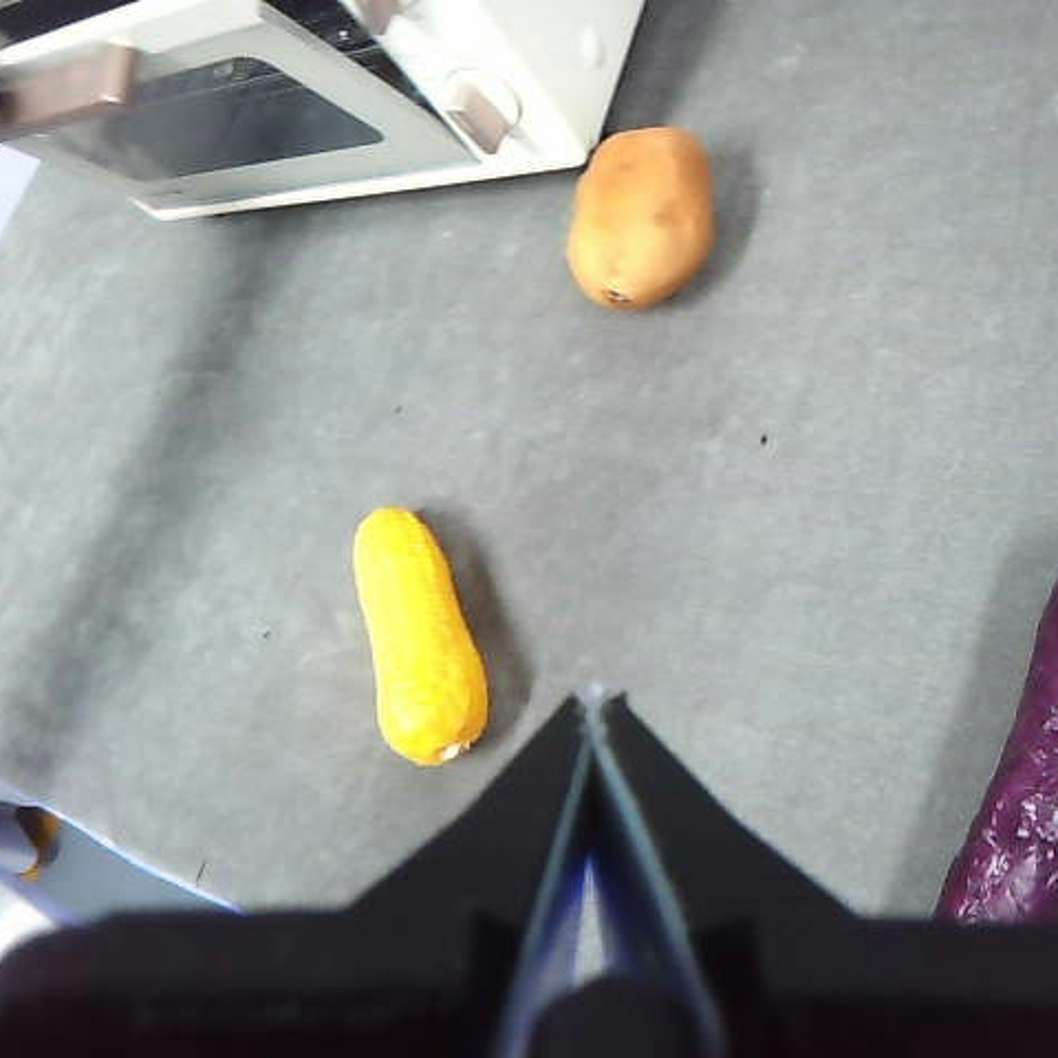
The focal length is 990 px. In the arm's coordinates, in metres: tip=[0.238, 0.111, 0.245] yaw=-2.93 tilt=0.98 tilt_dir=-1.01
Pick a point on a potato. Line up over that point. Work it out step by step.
Potato: pixel (640, 214)
Spot straight below the gripper: (926, 945)
Offset right in the image ≈ -0.063 m
Offset up in the image ≈ 0.288 m
Image right, in the arm's axes = (cos(yaw), sin(yaw)) = (cos(-2.93), sin(-2.93)) = (-0.978, -0.210)
Image up, in the arm's axes = (-sin(yaw), cos(yaw)) = (0.210, -0.978)
Move = offset right × image right + offset up × image up = -0.063 × (-0.978, -0.210) + 0.288 × (0.210, -0.978) = (0.122, -0.268) m
Target = tip + move = (0.238, 0.111) + (0.122, -0.268) = (0.360, -0.157) m
Distance to move = √(0.122² + (-0.268)²) = 0.294 m
Lined up before the move (within 0.02 m)? 0.294 ≥ 0.02, so no
